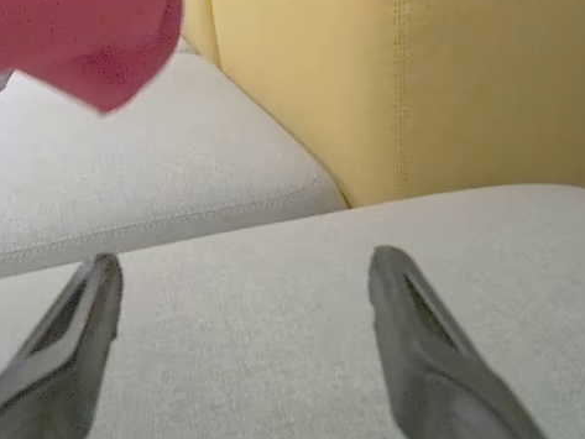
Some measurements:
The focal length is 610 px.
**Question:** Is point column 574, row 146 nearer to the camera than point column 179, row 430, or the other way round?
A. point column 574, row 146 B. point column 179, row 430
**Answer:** B.

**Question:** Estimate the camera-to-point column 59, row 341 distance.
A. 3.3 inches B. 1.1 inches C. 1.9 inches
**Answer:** A.

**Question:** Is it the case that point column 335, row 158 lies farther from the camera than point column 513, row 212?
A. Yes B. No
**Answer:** A.

